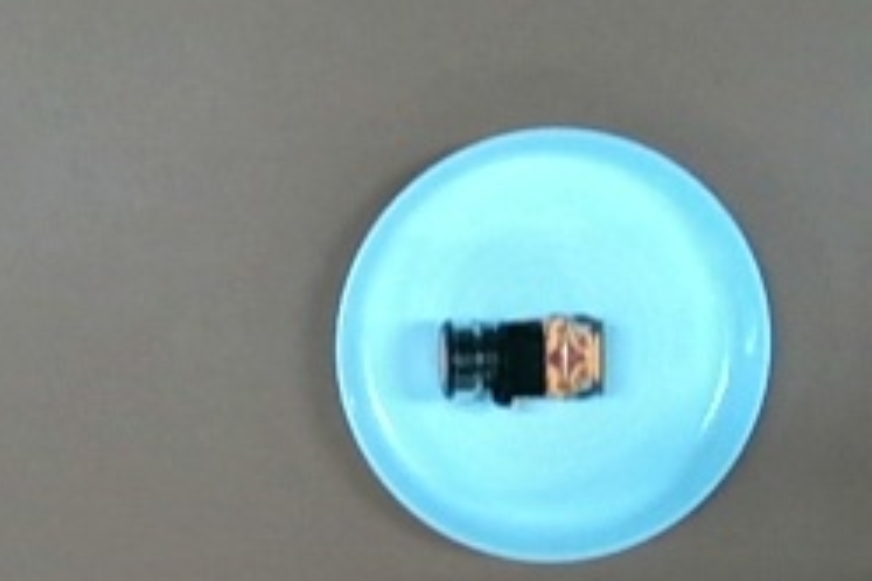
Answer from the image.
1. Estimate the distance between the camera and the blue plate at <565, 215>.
590 millimeters
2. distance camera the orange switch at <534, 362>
570 millimeters
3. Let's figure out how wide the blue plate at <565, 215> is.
187 millimeters
